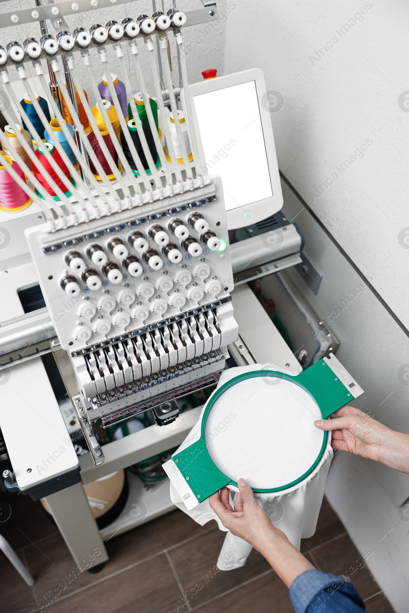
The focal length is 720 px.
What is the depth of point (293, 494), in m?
1.113
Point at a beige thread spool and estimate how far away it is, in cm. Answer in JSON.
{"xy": [177, 140], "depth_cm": 131.3}
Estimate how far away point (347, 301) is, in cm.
141.0
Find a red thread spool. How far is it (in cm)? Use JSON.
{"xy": [49, 170], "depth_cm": 125.7}
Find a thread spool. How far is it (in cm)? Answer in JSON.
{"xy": [140, 147], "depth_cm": 130.0}
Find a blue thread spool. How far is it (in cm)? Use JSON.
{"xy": [34, 113], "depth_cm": 126.7}
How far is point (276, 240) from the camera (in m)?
1.380
